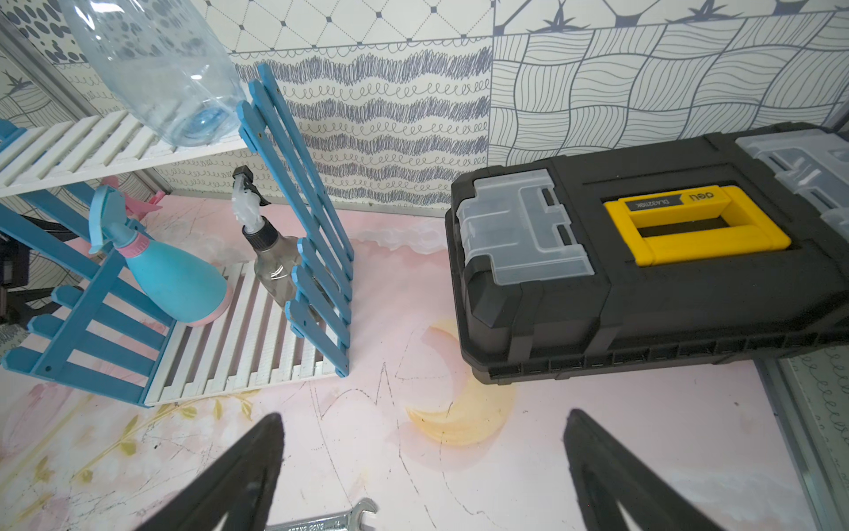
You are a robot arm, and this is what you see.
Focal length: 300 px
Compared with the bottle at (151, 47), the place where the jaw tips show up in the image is lower.
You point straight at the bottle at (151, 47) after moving 7.5 inches to the left and 4.7 inches up.
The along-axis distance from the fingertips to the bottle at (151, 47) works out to 7.2 inches.
